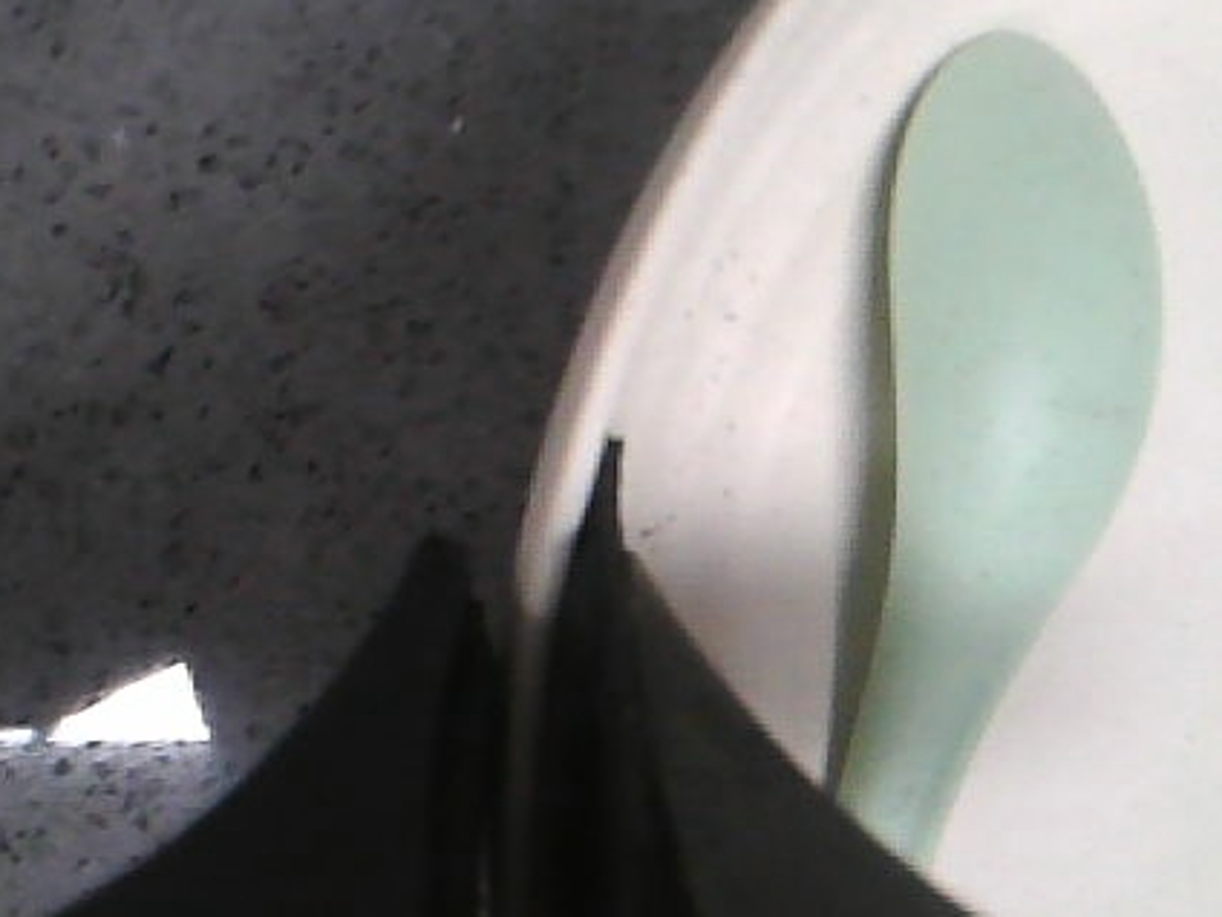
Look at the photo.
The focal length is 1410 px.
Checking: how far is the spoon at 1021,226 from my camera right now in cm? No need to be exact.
roughly 17 cm
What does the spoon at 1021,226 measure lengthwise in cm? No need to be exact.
roughly 9 cm
